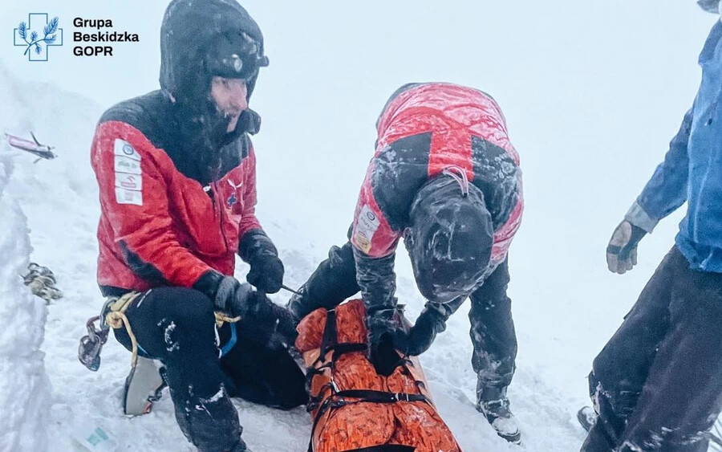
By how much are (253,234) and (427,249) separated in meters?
1.22

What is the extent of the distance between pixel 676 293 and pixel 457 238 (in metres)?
0.99

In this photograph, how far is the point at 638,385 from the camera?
7.82 feet

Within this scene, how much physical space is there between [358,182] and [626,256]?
1702cm

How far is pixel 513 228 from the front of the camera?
2.39m

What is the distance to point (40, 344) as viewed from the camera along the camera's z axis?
6.81 ft

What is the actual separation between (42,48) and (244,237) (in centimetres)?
734

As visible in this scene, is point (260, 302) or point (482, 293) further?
point (482, 293)

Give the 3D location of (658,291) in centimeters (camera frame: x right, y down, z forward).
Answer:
(128, 28, 230)

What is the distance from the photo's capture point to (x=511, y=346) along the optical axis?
3.01m

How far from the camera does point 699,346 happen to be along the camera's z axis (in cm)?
201

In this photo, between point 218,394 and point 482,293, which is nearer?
point 218,394

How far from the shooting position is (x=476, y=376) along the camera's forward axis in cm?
353

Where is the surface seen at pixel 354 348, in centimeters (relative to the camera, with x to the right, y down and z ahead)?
(-3, 61, 263)

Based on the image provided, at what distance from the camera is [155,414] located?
2.40 m

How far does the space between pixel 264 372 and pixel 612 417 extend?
5.45ft

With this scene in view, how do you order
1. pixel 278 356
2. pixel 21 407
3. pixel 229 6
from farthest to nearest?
pixel 278 356 → pixel 229 6 → pixel 21 407

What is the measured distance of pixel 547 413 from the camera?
3412 mm

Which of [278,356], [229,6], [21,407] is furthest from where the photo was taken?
[278,356]

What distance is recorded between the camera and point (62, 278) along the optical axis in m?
3.28

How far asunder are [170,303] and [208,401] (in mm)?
411

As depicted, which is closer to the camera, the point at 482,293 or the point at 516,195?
the point at 516,195

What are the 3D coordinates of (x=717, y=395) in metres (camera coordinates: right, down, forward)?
(1.35, 0.64, 2.02)
